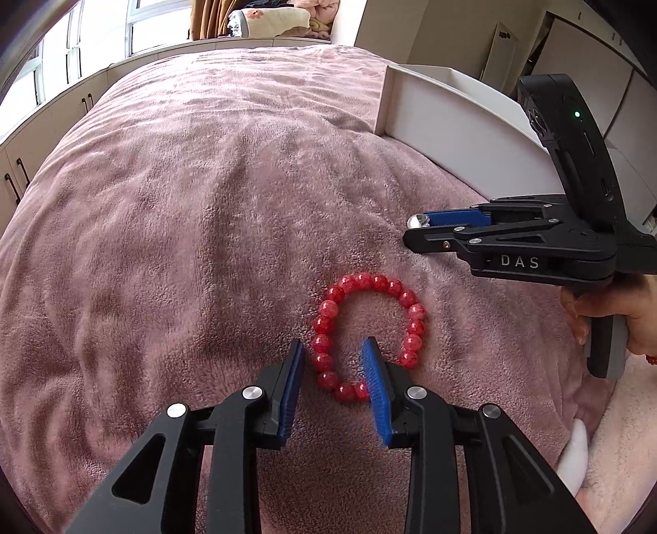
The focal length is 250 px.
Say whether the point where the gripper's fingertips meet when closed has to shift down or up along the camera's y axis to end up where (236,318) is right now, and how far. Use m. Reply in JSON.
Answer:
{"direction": "up", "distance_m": 0.018}

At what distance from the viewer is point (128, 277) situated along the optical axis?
10.7 centimetres

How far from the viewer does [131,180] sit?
0.14 metres

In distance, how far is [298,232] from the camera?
151 millimetres

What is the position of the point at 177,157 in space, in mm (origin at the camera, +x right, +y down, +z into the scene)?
(-128, -105, 163)

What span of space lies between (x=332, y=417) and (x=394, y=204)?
15.7 cm

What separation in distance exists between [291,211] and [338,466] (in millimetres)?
146

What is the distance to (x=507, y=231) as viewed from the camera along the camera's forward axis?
0.362ft

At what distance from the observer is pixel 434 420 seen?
0.06 meters

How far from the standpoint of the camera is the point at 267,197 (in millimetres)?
159

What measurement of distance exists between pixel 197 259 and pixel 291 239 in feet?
0.18

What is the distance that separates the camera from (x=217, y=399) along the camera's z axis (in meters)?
0.09

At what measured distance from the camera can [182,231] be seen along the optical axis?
127 mm

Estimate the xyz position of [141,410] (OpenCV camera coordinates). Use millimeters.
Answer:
(-88, 59, 81)

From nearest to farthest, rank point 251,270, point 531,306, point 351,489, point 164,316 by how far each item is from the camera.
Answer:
point 351,489, point 164,316, point 251,270, point 531,306

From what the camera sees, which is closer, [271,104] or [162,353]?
[162,353]

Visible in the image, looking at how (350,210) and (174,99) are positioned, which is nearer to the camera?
(350,210)

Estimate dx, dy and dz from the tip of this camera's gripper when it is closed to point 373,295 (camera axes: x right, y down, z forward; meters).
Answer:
(0.024, -0.028, 0.012)

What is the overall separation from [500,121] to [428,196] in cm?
11.3

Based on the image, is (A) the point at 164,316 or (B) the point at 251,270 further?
(B) the point at 251,270

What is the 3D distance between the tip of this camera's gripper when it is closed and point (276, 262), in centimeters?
5.5

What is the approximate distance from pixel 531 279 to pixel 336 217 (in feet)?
0.41

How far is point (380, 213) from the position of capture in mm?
178

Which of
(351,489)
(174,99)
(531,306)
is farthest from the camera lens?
(174,99)

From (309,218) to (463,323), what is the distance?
0.392ft

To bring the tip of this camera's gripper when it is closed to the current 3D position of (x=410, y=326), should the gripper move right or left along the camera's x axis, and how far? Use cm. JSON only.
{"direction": "right", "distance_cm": 4.4}

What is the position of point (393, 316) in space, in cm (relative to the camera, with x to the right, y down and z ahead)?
(3.5, 1.8, 13.7)
